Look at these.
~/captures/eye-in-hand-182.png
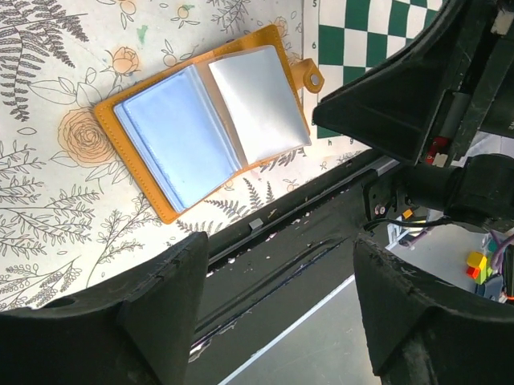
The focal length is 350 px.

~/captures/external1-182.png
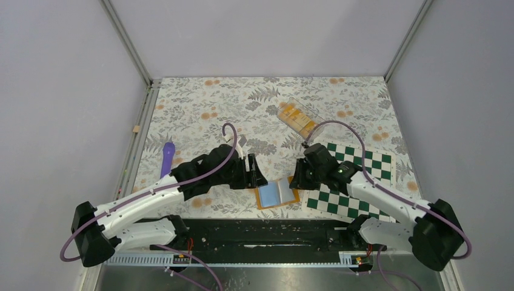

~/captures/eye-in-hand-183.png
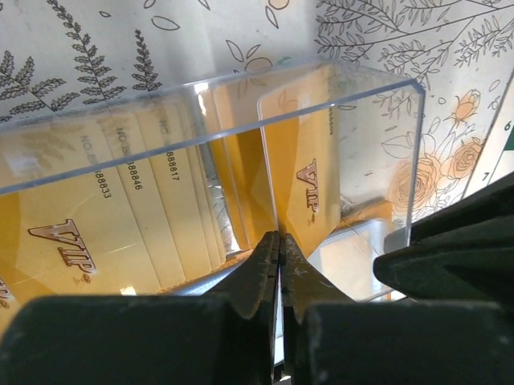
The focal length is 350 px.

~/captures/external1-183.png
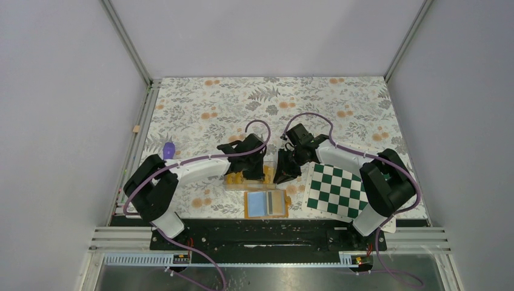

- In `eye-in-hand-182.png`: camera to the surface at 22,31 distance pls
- About 21.4 cm
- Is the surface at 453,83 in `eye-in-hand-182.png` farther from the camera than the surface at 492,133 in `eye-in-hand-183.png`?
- No
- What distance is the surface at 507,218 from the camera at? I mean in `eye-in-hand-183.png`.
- About 10.0 cm
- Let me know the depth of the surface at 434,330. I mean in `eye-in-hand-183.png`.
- About 3.1 cm
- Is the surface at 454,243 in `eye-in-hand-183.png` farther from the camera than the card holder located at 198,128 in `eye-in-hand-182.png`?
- No
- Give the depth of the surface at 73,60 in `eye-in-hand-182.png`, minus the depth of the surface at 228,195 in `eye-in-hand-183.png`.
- 6.7 cm
